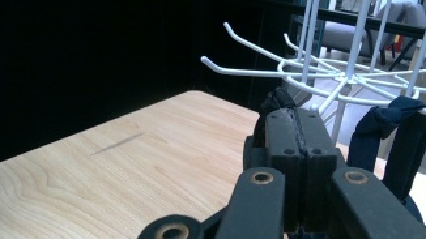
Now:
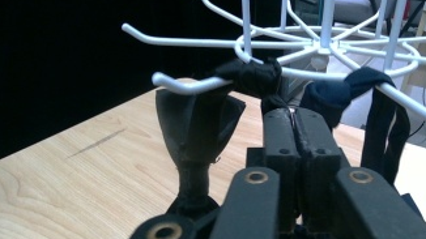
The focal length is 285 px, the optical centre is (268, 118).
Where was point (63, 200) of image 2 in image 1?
[89, 193]
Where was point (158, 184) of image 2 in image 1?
[176, 185]
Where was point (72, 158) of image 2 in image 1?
[95, 156]
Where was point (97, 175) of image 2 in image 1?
[119, 173]
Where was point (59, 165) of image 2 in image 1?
[83, 161]
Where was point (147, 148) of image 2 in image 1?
[164, 152]
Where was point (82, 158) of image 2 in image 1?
[105, 157]
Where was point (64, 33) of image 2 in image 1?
[78, 38]
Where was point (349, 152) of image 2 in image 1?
hidden
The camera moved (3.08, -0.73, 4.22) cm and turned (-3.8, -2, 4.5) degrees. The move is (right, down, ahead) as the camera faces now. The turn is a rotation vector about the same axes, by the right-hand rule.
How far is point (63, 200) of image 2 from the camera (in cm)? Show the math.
In image 1: (89, 193)
Lens distortion: small
With the camera's turn undone = (89, 193) rotated by (3.8, 2, -4.5) degrees = (111, 185)
Disparity in x = 111 - 63 = 48 px
Pixels from centre = 111 - 268 = -157 px
Depth = (focal length × move right - pixels from centre × move ahead) / disparity = (285 × 3.08 - (-157) × 4.22) / 48 = (877.8 - (-662.54)) / 48 = 1540.34 / 48 = 32.1 cm
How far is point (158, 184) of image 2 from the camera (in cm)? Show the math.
In image 1: (176, 185)
Lens distortion: small
With the camera's turn undone = (176, 185) rotated by (3.8, 2, -4.5) degrees = (193, 171)
Disparity in x = 193 - 158 = 35 px
Pixels from centre = 193 - 268 = -75 px
Depth = (focal length × move right - pixels from centre × move ahead) / disparity = (285 × 3.08 - (-75) × 4.22) / 35 = (877.8 - (-316.5)) / 35 = 1194.3 / 35 = 34.1 cm
